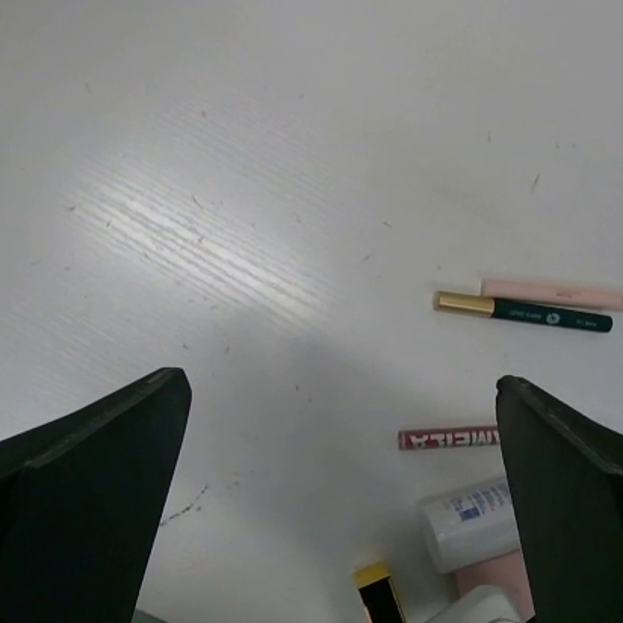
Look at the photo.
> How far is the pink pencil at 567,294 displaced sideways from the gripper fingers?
Right: 5.8 inches.
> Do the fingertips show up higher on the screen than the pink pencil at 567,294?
No.
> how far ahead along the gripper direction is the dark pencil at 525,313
7.1 inches.
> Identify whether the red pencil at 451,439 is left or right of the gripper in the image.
Right.
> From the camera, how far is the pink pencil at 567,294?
16.4 inches.
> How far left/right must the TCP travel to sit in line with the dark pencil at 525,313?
Right: 4.6 inches.
